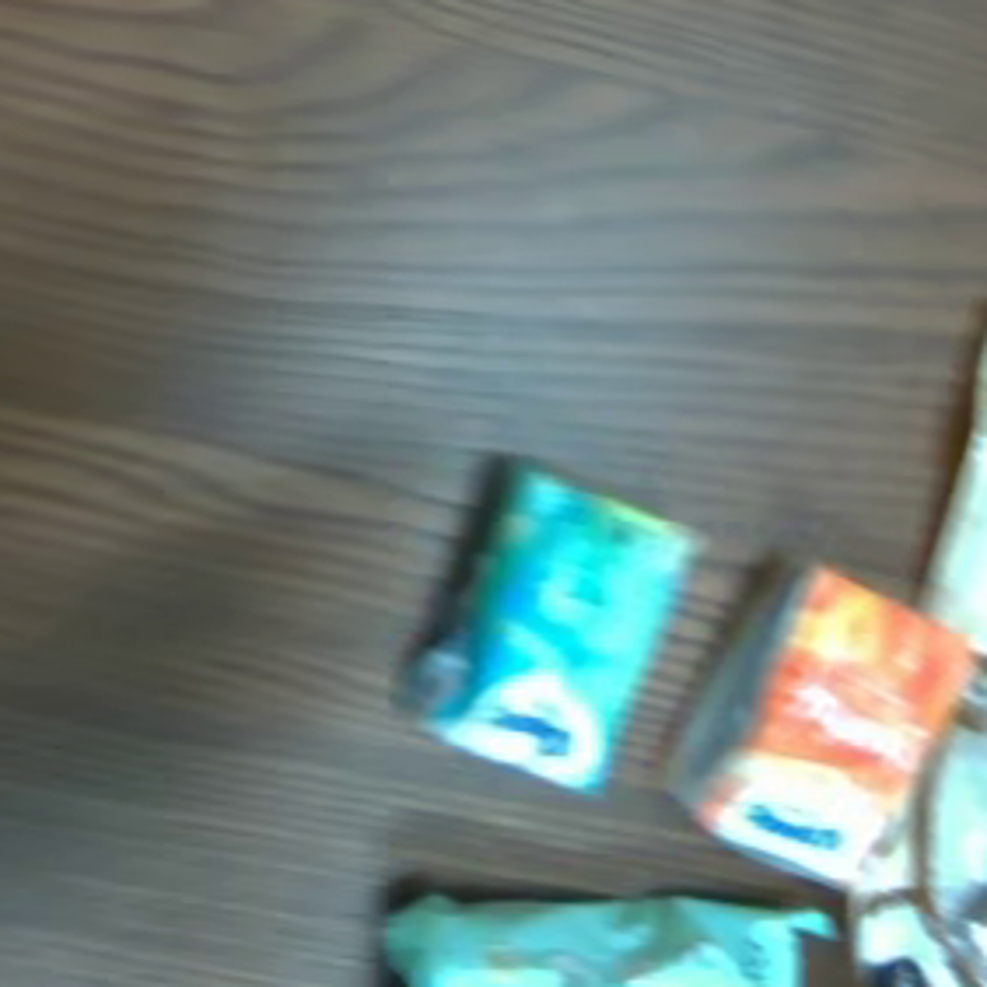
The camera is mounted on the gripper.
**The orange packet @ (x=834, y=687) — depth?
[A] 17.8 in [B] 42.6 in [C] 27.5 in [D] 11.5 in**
D

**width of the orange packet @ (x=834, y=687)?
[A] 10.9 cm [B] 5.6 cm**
B

